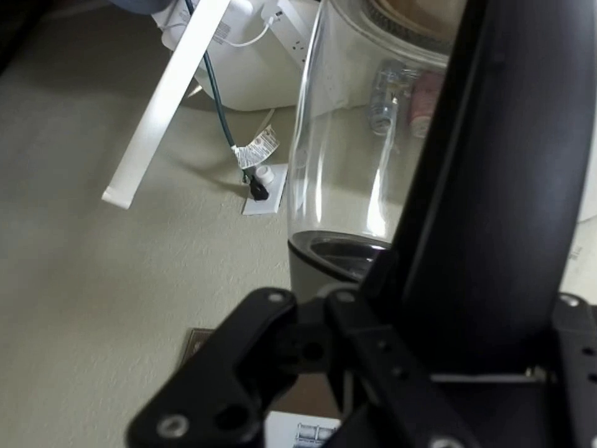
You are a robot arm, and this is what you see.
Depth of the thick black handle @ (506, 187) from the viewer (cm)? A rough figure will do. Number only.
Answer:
11
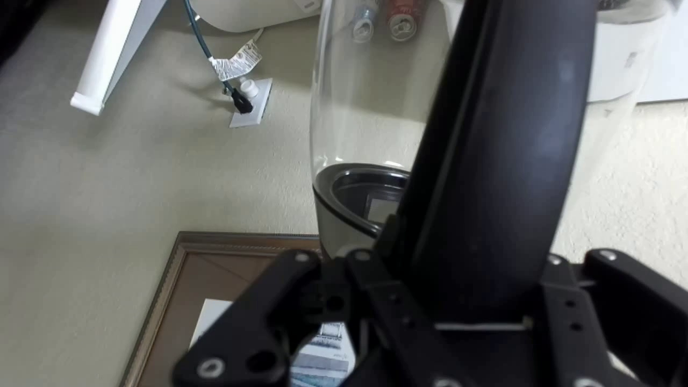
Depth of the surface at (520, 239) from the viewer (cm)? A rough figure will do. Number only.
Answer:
10
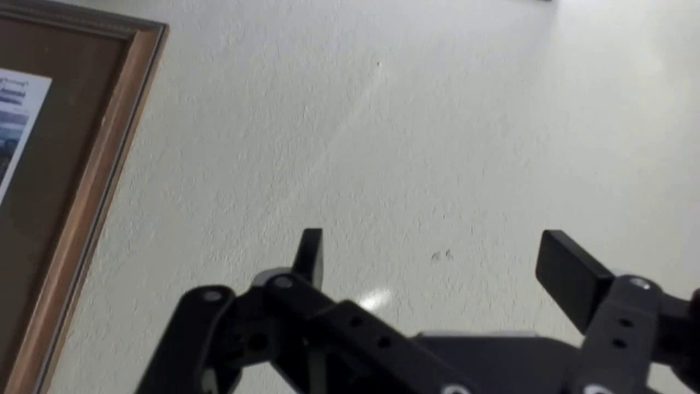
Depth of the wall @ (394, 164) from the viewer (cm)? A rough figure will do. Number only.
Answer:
50
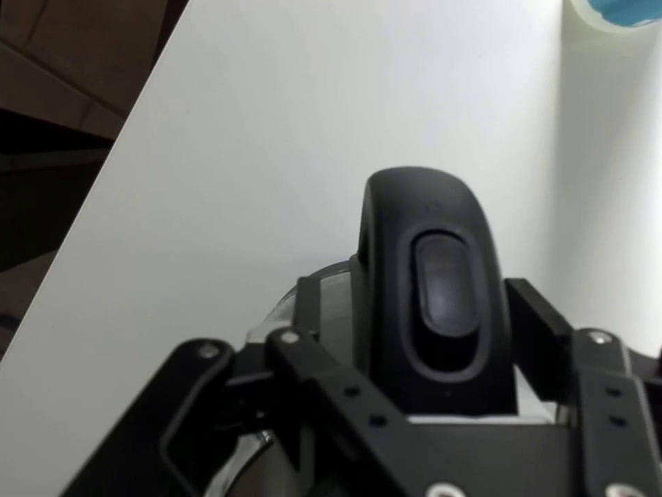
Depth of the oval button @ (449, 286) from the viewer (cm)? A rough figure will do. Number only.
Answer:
14
